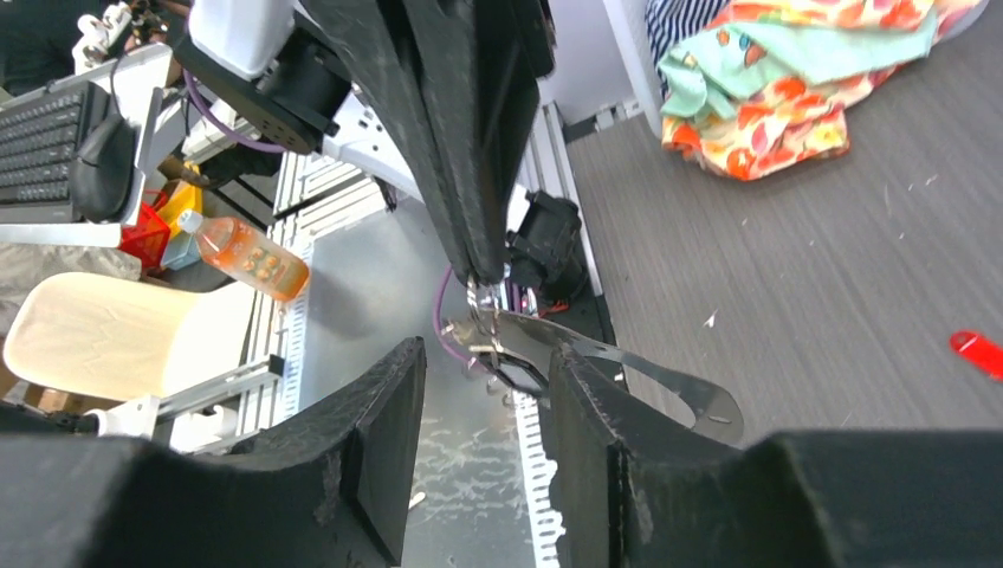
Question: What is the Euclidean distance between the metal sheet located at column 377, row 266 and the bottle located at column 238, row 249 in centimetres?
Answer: around 20.0 centimeters

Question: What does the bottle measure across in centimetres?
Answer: around 7.8 centimeters

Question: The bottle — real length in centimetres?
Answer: around 20.2 centimeters

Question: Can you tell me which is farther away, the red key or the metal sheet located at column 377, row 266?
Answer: the metal sheet

